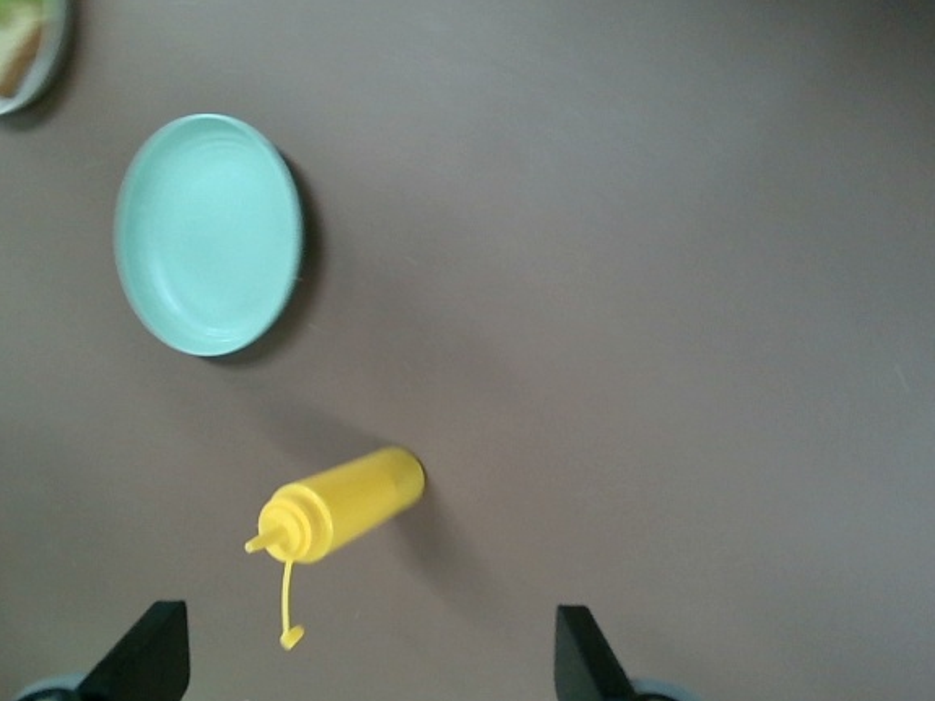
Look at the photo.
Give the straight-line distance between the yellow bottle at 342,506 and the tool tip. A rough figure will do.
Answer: around 0.22 meters
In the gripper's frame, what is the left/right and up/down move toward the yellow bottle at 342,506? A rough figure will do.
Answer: left: 0.03 meters; down: 0.04 meters
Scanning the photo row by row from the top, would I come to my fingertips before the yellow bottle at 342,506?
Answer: no
